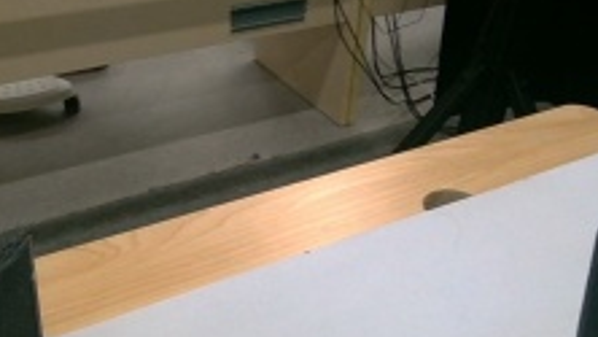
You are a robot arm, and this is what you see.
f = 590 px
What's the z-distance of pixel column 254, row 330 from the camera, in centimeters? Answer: 32.4 centimeters
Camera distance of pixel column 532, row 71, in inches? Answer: 58.3 inches
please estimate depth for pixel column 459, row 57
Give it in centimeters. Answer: 153.8 centimeters
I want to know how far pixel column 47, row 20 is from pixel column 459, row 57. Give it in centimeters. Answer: 98.6 centimeters
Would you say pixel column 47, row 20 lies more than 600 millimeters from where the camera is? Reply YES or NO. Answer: YES
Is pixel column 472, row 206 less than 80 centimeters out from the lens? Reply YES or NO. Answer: YES
